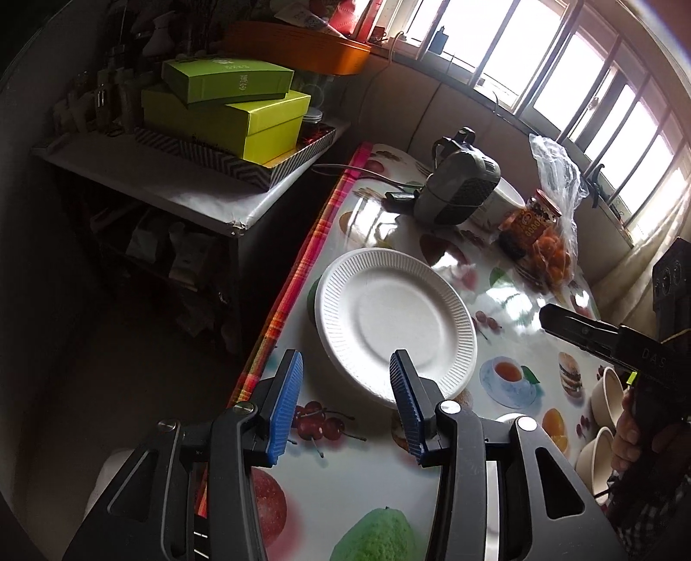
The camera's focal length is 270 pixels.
Seen from the camera, point (x=169, y=164) lies at a depth of 307 mm.
Between point (x=240, y=308) and point (x=134, y=339), the greater distance from the camera belongs to point (x=134, y=339).
When point (x=495, y=440) and point (x=395, y=476) are compared by camera distance, the farther is point (x=395, y=476).
The camera depth at point (x=330, y=233) is 304 mm.
